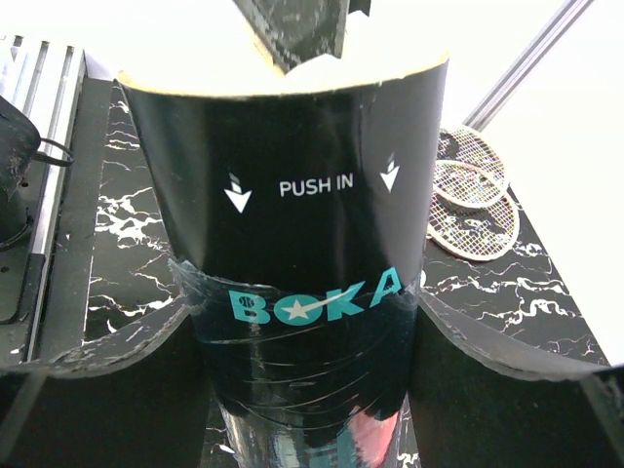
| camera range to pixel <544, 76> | 680mm |
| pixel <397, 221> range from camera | 69mm |
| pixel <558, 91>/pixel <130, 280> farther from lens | Pixel <558, 91> |
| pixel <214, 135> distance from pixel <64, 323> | 387mm |
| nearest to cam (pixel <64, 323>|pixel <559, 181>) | Pixel <64, 323> |
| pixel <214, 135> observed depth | 53mm |
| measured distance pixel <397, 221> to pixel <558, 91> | 756mm |
